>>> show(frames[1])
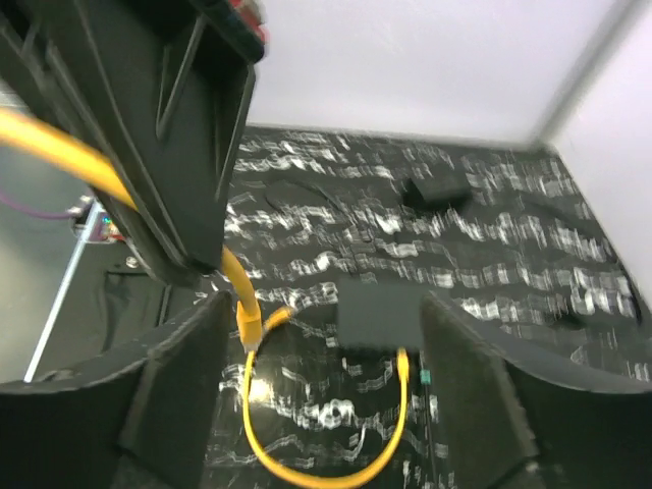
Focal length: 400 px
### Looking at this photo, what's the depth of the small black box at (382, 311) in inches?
21.1 inches.

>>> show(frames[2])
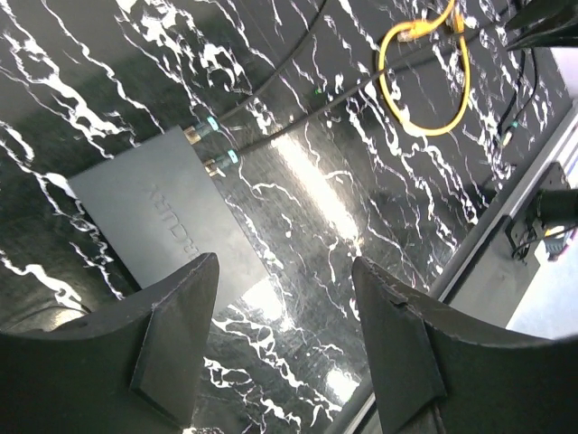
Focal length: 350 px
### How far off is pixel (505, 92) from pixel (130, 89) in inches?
Best guess: 22.2 inches.

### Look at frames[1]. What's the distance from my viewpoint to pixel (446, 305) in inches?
Its depth is about 4.9 inches.

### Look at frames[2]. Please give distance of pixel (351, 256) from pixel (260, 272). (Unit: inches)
Estimated: 5.1 inches.

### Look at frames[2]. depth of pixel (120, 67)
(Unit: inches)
12.0 inches, roughly.

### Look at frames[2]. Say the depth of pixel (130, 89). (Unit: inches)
Pixel (130, 89) sits about 12.2 inches away.

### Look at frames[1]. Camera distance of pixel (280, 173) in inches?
27.7 inches, roughly.

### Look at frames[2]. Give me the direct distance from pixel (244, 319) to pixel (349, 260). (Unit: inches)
About 5.5 inches.

